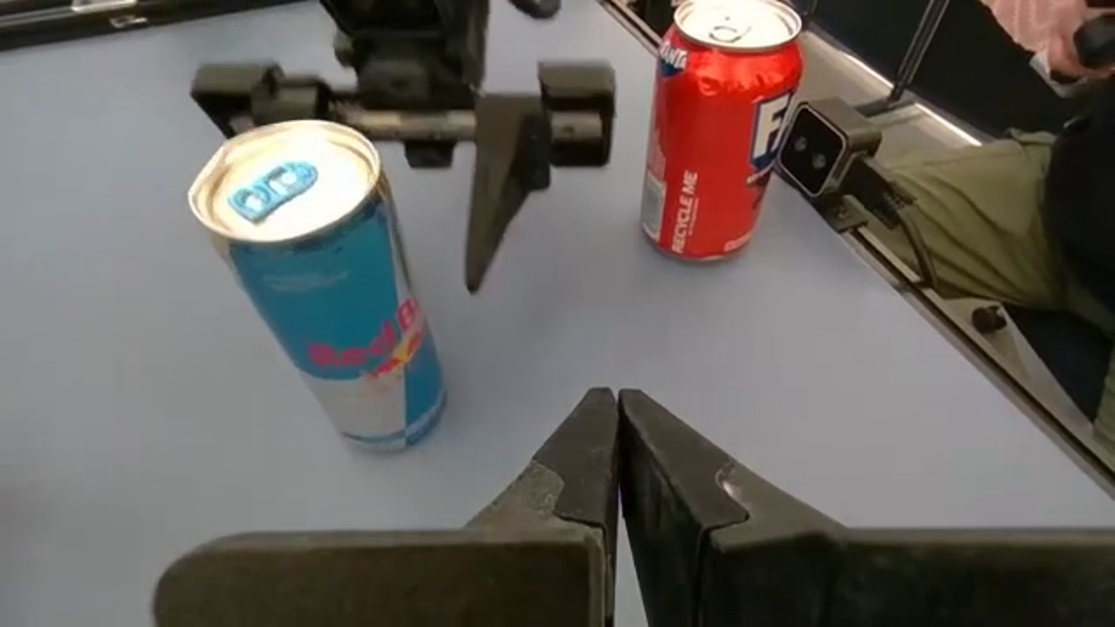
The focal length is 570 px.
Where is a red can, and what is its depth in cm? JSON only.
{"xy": [729, 54], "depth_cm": 23.5}
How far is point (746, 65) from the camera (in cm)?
23.5
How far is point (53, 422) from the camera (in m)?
0.261
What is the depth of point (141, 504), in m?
0.235
